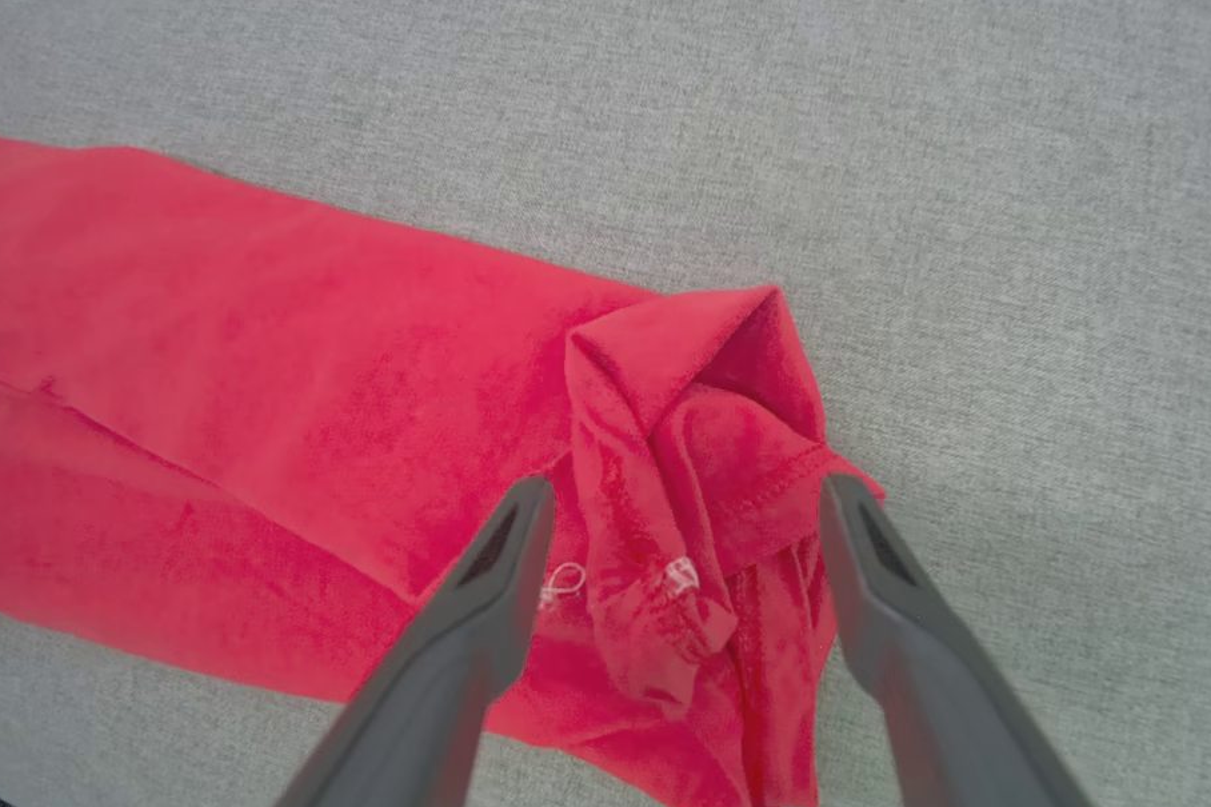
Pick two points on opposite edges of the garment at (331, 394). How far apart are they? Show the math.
True span ≈ 13.8 cm
Endpoints: (268, 689), (370, 218)
Apparent span = √((370 - 268)² + (689 - 218)²) = 482 px
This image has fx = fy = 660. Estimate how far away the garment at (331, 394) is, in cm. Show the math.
Depth = focal length · true span / apparent span = 660 · 13.8 / 482 = 18.9 cm
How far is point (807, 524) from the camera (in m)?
0.150
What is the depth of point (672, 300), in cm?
15.9
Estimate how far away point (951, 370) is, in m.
0.172
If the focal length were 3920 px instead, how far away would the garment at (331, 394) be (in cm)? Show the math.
Depth = focal length · true span / apparent span = 3920 · 13.8 / 482 = 112.2 cm
